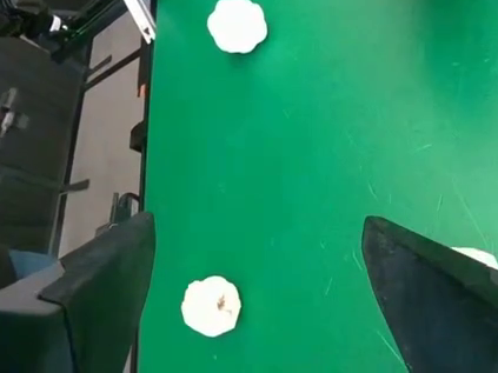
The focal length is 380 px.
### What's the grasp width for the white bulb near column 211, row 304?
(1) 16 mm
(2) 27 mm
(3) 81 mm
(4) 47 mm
(4)

